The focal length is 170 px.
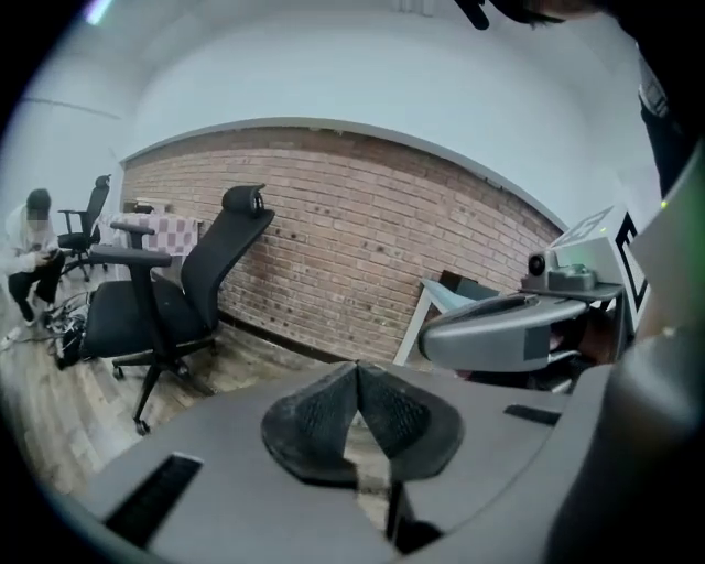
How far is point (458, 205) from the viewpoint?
0.798 m

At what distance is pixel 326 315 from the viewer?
1.017 metres

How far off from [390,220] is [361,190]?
22.8 cm

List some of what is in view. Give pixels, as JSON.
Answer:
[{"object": "black office chair", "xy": [177, 299]}]

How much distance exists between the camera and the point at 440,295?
645 mm

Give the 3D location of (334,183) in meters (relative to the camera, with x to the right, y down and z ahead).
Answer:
(-0.107, -0.529, 0.838)

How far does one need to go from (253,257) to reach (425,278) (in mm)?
1067

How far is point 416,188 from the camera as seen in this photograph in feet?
2.637

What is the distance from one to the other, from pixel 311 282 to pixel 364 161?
0.754 meters

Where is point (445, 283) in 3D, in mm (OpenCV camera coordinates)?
(496, 23, 834)

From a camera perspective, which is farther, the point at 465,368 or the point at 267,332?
the point at 267,332

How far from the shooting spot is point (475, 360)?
7.5 centimetres

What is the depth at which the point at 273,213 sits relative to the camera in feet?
2.211

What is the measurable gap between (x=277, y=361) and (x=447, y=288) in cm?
111.0

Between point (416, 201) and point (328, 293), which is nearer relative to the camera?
point (416, 201)

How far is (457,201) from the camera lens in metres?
0.793

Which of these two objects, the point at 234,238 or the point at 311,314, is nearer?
the point at 234,238

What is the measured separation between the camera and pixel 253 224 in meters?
0.649
